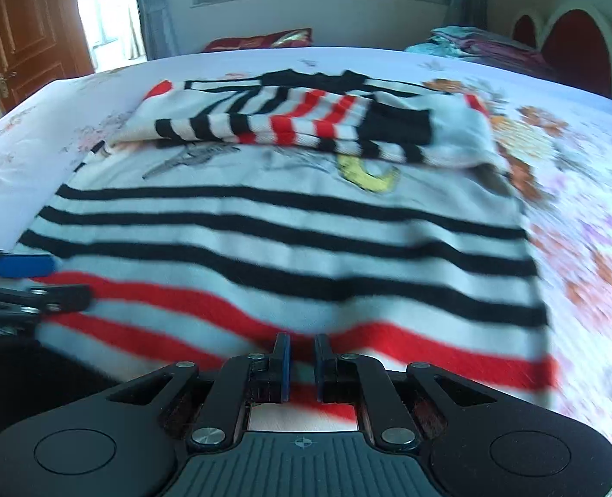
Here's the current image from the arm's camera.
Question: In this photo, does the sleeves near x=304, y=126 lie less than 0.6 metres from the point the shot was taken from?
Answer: Yes

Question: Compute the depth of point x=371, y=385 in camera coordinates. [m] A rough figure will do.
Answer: 0.08

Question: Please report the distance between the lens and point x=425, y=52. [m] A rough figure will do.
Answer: 1.11

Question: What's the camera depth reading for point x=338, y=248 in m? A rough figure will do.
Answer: 0.20

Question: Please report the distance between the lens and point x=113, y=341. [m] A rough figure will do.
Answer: 0.15

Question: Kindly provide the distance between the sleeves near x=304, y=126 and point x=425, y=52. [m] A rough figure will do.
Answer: 1.22

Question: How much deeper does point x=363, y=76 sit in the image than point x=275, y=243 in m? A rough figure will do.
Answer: 0.22

